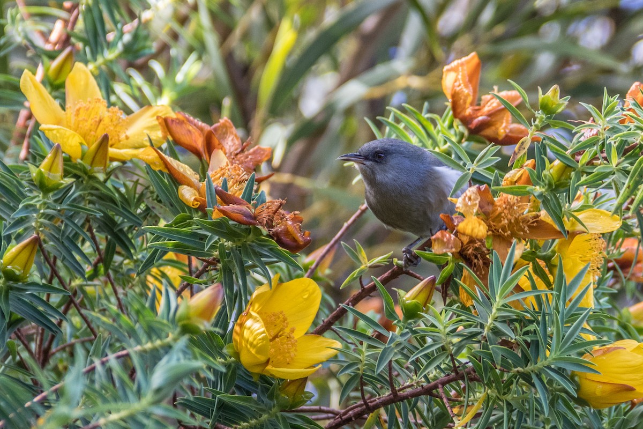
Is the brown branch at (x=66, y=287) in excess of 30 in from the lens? no
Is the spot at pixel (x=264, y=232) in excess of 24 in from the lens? no
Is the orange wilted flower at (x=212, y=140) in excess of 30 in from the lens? no
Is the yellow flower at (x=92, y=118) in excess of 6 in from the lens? yes
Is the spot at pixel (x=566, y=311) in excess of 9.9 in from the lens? yes
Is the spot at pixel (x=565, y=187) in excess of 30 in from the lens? no
